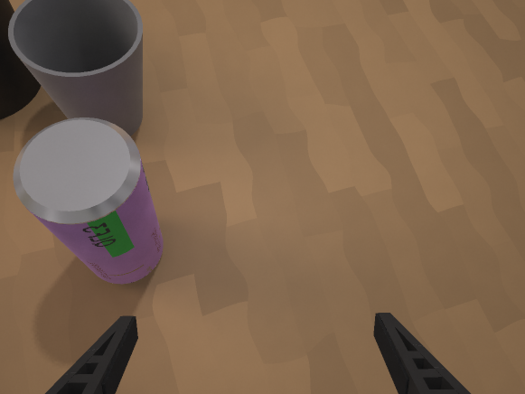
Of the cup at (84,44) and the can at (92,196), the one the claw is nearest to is the can.
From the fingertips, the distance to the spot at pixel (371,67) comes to 13.4 in.
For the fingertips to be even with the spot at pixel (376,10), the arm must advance 14.6 in.
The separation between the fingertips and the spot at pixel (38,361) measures 8.0 in.
